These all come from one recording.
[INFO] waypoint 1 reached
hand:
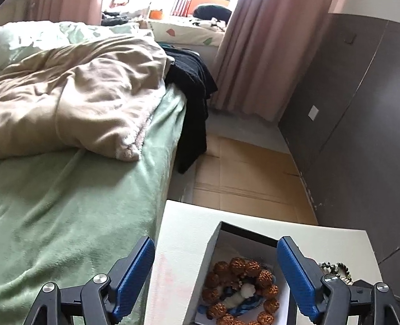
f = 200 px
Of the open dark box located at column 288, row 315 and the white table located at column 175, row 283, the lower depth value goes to the open dark box.
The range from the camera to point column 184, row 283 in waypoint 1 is 19.5 centimetres.
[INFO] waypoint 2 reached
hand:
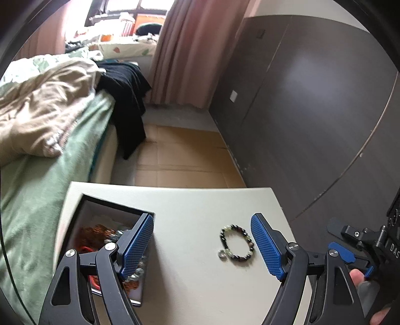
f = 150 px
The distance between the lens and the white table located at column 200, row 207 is 26.7 centimetres.
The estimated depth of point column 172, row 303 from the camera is 14.7 centimetres.
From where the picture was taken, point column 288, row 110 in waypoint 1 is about 150.2 centimetres away.
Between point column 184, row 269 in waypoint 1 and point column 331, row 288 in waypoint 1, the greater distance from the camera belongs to point column 184, row 269 in waypoint 1.
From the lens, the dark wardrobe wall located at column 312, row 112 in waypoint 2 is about 51.3 centimetres away.
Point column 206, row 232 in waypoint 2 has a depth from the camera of 23.8 centimetres.
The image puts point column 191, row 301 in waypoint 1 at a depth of 16.5 centimetres.
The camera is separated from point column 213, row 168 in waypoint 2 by 101.3 centimetres.
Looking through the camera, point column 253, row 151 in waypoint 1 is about 125.8 centimetres away.
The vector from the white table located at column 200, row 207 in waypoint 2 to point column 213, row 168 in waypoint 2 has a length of 75.7 centimetres.
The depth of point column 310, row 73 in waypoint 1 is 121.6 centimetres.
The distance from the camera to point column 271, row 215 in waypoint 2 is 29.4 centimetres.
